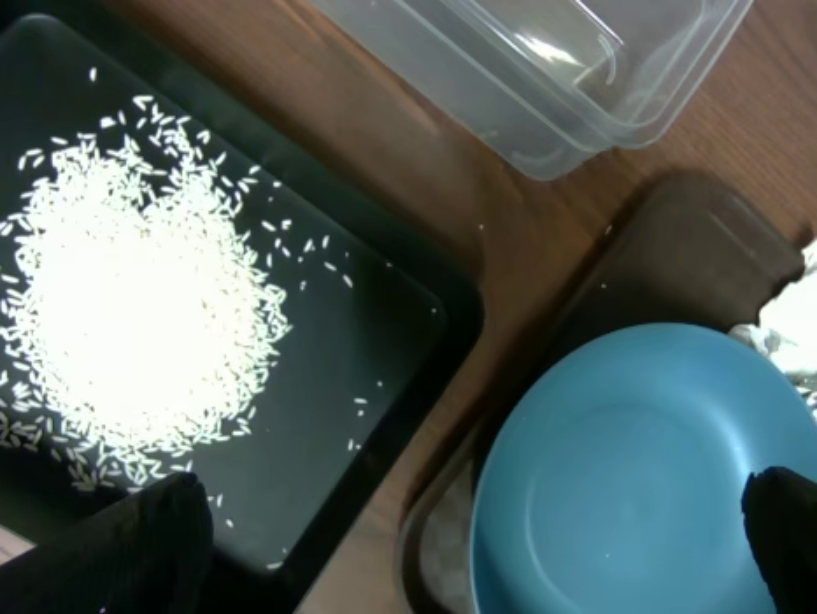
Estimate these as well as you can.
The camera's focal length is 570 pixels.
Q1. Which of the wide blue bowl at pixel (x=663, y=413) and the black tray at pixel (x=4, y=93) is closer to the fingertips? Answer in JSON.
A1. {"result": "wide blue bowl"}

